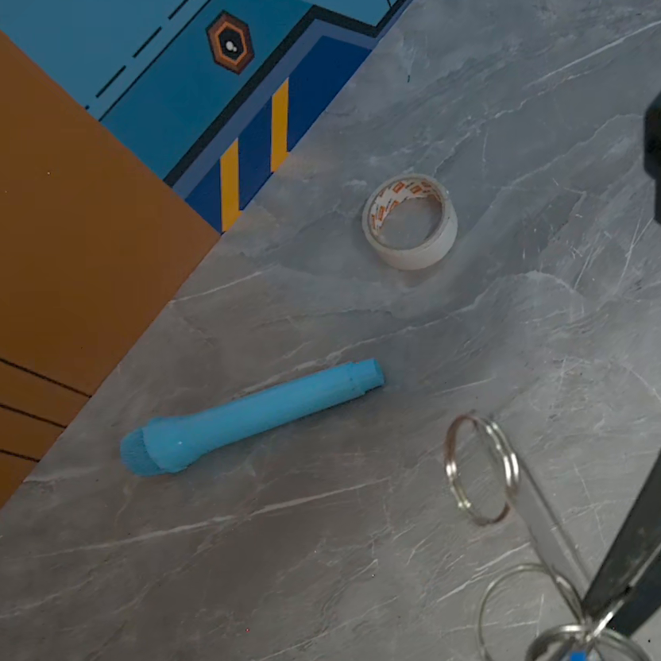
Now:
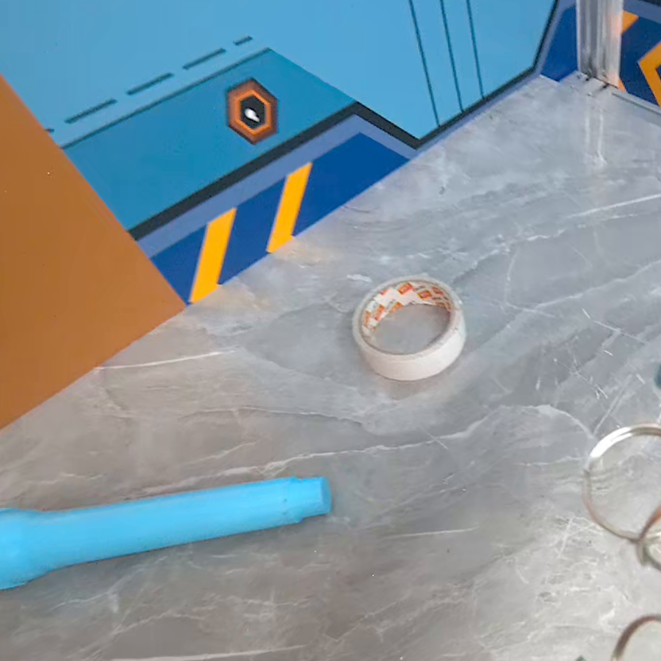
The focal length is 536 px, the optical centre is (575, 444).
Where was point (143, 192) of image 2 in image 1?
[165, 143]
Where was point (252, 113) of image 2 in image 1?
[231, 44]
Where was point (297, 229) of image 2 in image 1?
[291, 145]
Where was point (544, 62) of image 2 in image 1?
out of view
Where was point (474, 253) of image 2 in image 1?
[450, 139]
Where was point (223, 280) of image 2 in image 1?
[244, 206]
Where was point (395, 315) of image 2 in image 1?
[395, 212]
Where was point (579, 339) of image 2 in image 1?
[552, 207]
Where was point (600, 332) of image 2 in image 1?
[569, 197]
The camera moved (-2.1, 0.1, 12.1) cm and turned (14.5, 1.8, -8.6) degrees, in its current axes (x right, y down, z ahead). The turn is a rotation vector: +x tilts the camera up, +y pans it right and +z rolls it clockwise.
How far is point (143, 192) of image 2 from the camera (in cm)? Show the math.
In image 1: (165, 143)
Lens distortion: small, but non-square pixels can throw off triangulation
Estimated depth ≈ 42.9 cm
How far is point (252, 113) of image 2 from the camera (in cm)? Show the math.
In image 1: (231, 44)
Lens distortion: small, but non-square pixels can throw off triangulation
Estimated depth ≈ 46.3 cm
